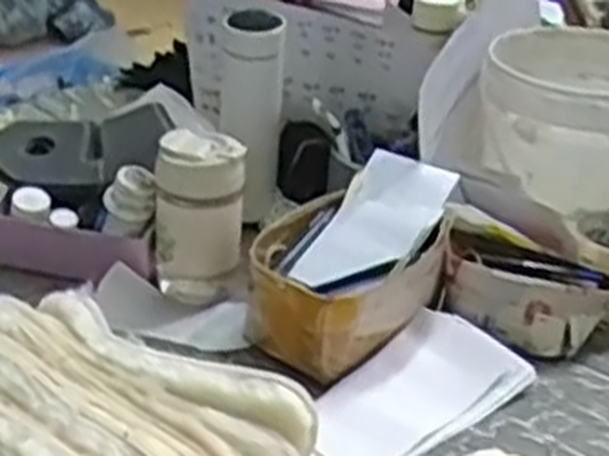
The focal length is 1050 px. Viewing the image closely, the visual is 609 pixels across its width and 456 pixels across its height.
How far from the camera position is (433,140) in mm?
1050

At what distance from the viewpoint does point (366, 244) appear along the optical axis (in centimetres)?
95.2

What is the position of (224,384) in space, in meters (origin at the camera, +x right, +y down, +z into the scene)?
(-0.047, 0.092, 0.615)

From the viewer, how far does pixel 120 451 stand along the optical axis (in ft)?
1.818

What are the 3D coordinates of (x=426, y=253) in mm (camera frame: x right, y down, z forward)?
(109, 23, 952)

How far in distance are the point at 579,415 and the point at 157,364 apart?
433mm

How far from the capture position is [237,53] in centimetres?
104.3

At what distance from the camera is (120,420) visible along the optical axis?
22.88 inches

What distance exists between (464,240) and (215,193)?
0.246 metres

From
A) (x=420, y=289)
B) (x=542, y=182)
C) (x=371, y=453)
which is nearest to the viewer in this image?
(x=371, y=453)

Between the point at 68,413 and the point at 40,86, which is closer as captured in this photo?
the point at 68,413

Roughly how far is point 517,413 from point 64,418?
1.477ft

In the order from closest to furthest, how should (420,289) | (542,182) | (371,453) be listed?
(371,453)
(420,289)
(542,182)

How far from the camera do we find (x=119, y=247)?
0.978m

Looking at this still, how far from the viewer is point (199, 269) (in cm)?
98.5

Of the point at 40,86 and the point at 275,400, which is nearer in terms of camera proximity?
the point at 275,400

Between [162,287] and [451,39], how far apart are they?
386mm

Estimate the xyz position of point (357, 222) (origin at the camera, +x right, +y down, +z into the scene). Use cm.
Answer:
(4.8, -0.5, 96.8)

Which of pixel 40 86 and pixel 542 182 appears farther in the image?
pixel 40 86

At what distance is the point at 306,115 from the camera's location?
1143mm

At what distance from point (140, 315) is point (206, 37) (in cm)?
34.4

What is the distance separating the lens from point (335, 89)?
3.720 ft
